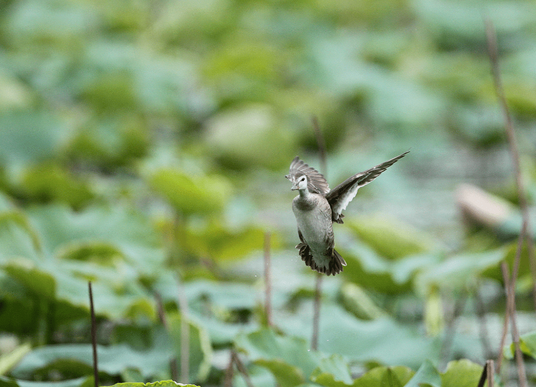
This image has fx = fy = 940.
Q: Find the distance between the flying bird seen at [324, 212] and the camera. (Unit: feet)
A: approx. 7.7 feet
